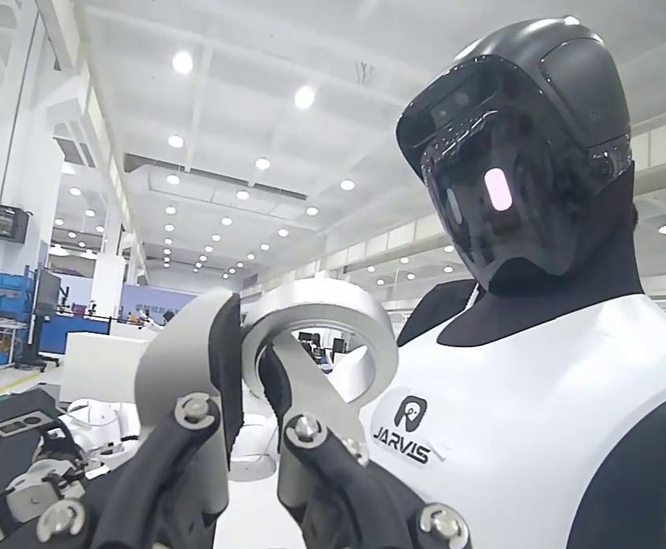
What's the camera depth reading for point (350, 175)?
Around 7.72 metres.
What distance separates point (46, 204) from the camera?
Close to 5.44 metres.
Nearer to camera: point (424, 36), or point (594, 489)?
Point (594, 489).
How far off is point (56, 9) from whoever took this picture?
Estimated at 4.08 metres.
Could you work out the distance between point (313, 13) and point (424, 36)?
I get 1.36 metres.
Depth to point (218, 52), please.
Around 5.33 metres.
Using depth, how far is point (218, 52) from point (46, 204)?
Close to 3.49 metres.
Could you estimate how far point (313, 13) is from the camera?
4.83 metres or so.
